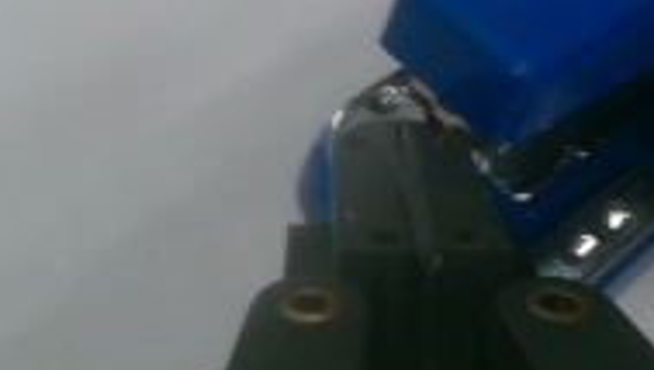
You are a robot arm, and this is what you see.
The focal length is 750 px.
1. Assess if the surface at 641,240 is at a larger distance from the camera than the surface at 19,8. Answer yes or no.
No
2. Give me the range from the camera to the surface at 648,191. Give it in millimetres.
134 mm
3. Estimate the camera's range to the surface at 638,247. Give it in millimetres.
134 mm
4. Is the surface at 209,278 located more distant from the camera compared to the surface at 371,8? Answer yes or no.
No
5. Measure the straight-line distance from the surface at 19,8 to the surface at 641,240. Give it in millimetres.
142 mm
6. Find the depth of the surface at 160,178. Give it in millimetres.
149 mm
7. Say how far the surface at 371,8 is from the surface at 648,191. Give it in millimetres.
77 mm
